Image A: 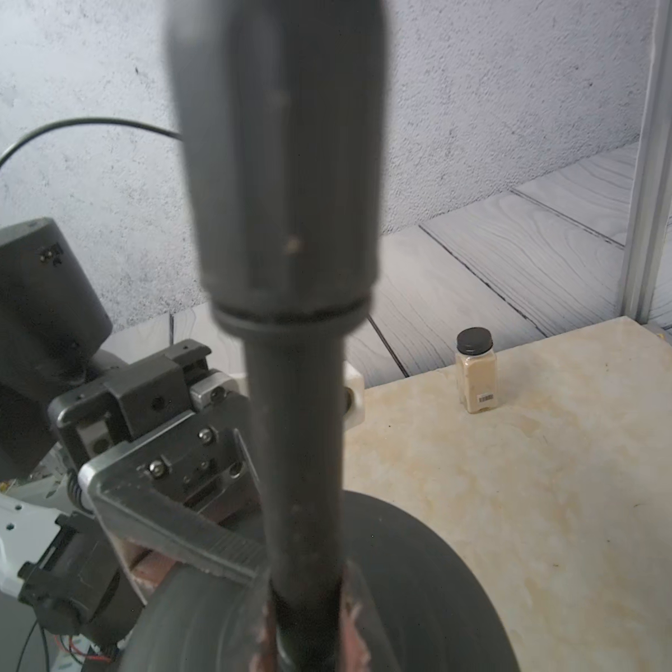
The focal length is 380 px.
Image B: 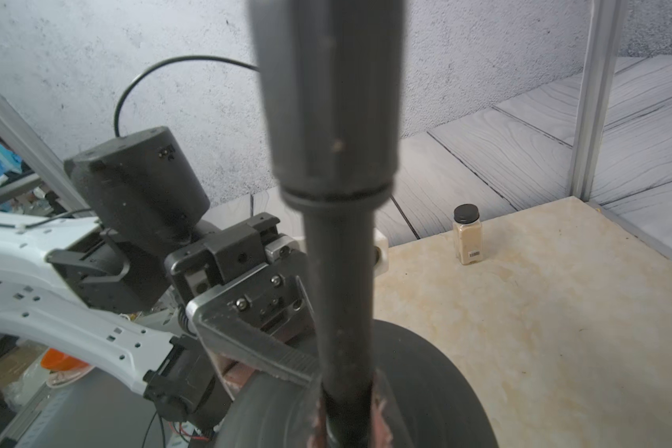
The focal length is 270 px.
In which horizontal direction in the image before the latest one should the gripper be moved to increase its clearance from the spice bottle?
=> Left
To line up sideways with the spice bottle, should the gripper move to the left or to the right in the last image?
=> Right
